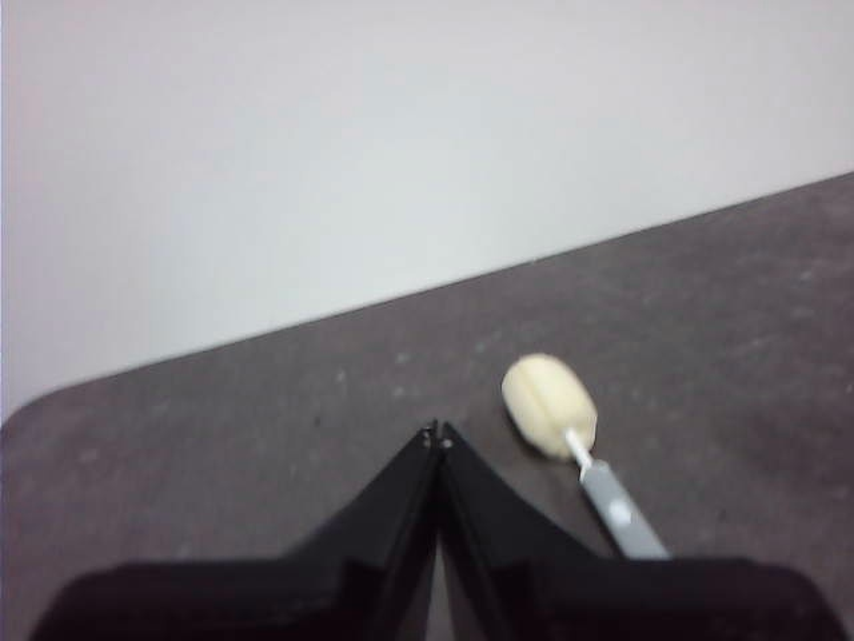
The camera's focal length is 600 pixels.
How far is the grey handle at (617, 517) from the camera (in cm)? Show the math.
Real size ≈ 1.9 cm
Edges: (606, 525), (635, 506)
Apparent size = sqrt((635 - 606)^2 + (525 - 506)^2) = 35 px
Distance from the camera = focal length * real size / apparent size = 600 * 1.9 / 35 = 32.6 cm
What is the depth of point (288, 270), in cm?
74.8
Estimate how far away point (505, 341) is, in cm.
61.3
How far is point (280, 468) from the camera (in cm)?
47.9
